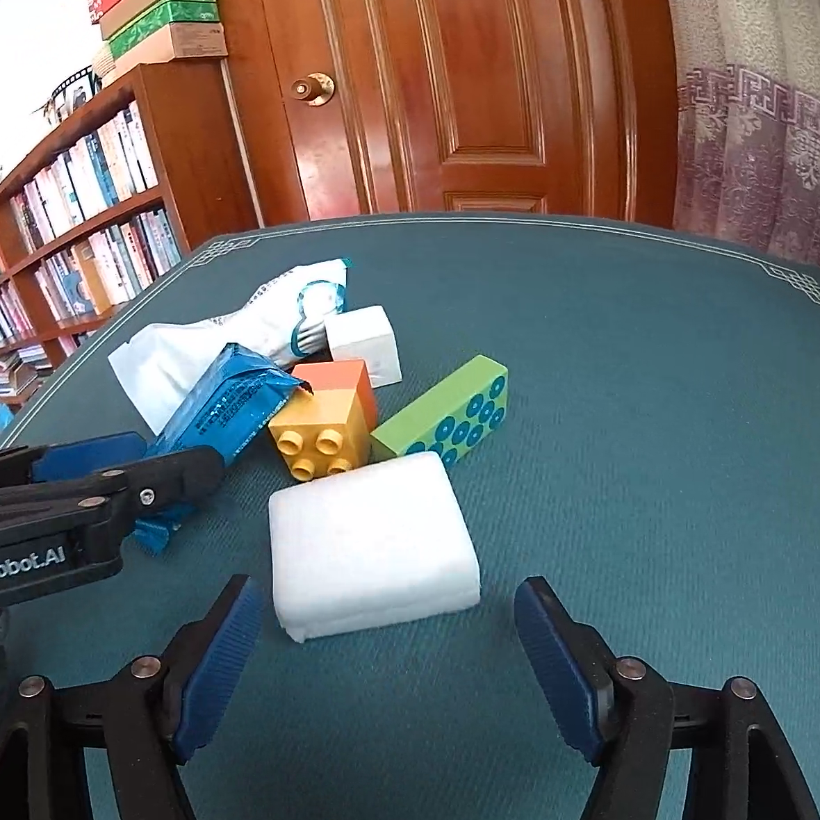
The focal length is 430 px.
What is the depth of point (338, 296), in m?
0.212
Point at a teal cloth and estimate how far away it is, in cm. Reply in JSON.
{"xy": [711, 461], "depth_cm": 14.6}
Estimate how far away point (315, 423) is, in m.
0.152
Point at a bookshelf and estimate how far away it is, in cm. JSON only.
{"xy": [201, 192], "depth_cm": 63.8}
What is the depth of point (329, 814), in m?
0.091
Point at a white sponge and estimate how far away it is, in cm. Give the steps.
Location: (371, 546)
Edges: (273, 567), (466, 525)
Span in the image = √((466 − 273)² + (567 − 525)²) = 198 px
Physical span ≈ 5.7 cm
Depth = focal length × physical span ÷ span in the image = 430 × 5.7 ÷ 198 = 12.4 cm
